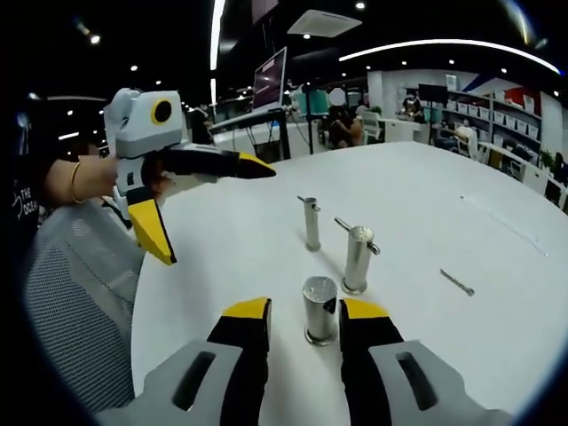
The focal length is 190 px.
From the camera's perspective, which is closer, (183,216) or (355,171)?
(183,216)

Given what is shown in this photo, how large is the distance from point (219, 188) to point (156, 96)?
334 mm

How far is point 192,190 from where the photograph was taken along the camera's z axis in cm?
47.2

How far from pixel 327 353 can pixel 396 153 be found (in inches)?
26.61

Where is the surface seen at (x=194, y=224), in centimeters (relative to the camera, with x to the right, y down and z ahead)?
(-18.3, 1.3, 30.7)

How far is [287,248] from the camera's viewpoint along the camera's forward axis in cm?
22.7

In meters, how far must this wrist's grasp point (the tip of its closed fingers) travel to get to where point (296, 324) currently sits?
0.033

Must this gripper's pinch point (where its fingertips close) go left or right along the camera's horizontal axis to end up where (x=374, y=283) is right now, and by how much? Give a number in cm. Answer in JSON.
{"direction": "right", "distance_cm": 7.3}

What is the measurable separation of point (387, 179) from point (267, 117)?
0.473 metres

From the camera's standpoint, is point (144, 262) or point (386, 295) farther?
point (144, 262)

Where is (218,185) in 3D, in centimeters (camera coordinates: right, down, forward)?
(-20.6, -8.6, 47.0)

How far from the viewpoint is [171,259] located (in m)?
0.089

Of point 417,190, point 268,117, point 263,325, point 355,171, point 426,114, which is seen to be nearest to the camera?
point 263,325

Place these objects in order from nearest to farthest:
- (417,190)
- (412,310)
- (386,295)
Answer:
(412,310) → (386,295) → (417,190)

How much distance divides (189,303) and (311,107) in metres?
1.888

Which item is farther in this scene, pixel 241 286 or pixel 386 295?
pixel 241 286

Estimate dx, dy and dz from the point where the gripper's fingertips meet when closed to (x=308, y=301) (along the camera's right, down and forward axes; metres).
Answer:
(0.003, -0.016, -0.030)

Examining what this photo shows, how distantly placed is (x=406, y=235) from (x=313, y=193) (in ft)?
0.636

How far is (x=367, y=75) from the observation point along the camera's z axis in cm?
454.1

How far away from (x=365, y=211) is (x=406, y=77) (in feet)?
20.320

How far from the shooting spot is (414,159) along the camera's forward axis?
1.738 ft

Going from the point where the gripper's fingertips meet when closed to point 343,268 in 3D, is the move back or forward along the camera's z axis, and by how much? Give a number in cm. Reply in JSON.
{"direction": "forward", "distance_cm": 6.4}

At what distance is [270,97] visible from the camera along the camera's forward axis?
61.6 centimetres

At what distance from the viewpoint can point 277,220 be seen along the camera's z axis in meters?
0.286

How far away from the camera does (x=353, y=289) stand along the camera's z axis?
15.7cm

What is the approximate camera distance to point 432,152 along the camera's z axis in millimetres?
632

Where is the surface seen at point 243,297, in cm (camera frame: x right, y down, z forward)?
(-5.2, 8.0, 16.9)
